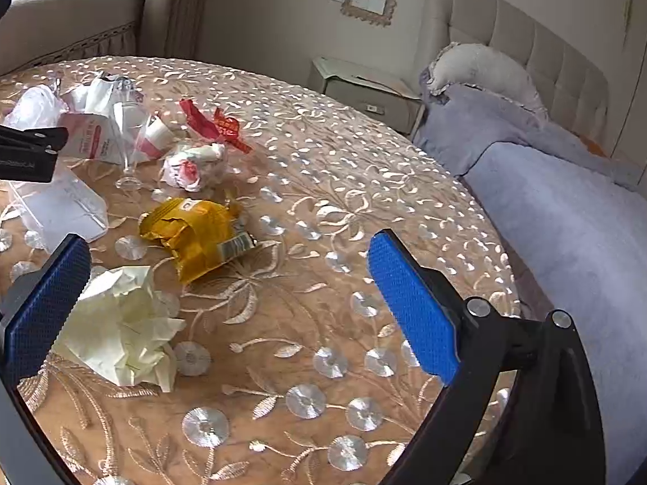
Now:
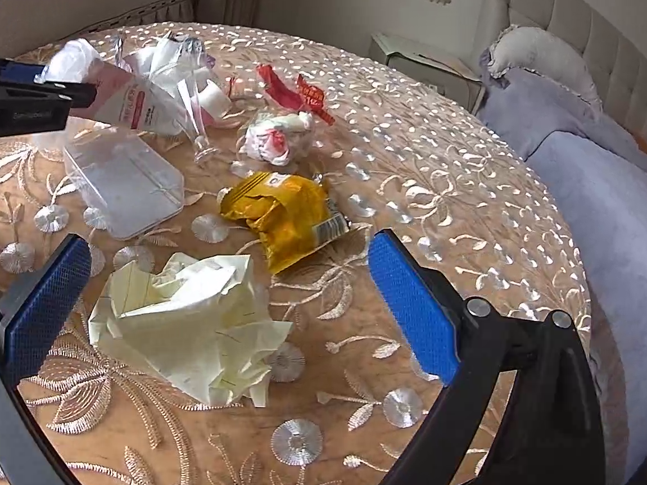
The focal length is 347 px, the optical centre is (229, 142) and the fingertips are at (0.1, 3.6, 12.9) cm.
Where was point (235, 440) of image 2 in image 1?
[152, 423]
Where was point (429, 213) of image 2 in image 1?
[339, 229]
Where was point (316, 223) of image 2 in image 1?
[221, 242]
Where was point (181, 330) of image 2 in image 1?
[91, 322]
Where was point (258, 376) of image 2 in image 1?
[155, 361]
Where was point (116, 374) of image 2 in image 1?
[52, 367]
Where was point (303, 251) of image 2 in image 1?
[209, 266]
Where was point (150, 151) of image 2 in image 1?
[79, 181]
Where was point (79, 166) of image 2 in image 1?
[20, 195]
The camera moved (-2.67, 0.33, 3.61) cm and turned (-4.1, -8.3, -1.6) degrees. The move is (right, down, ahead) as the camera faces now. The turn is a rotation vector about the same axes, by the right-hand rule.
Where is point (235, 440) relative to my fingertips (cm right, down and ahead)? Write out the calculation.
Same point in image 1: (152, 423)
Lens distortion: significant, but it mostly cancels in the depth
Corrected for the turn = (152, 423) rotated by (4.1, 8.3, 1.6) degrees = (199, 377)
Disparity in y = 377 - 440 = -63 px
Pixels from centre = 377 - 142 = 235 px
Depth = (focal length * move down - pixels from centre * move ahead) / disparity = (347 * 0.33 - 235 * 3.61) / (-63) = (114.51 - 848.35) / (-63) = -733.84 / (-63) = 11.6 cm
Right of the camera: about 0.3 cm
Down from the camera: about 13.8 cm
From the fingertips = (right, down, depth) - fingertips = (0.3, 13.8, 11.6) - (0.1, 3.6, 12.9) = (0.2, 10.2, -1.3) cm
Would the fingertips close on that exact spot? no
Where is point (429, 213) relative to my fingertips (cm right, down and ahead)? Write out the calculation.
Same point in image 1: (339, 229)
Lens distortion: too large to triangulate
Depth: about 25.9 cm
Right of the camera: about 17.2 cm
Down from the camera: about 6.1 cm
From the fingertips = (right, down, depth) - fingertips = (17.2, 6.1, 25.9) - (0.1, 3.6, 12.9) = (17.1, 2.5, 13.0) cm
Would the fingertips close on that exact spot? no
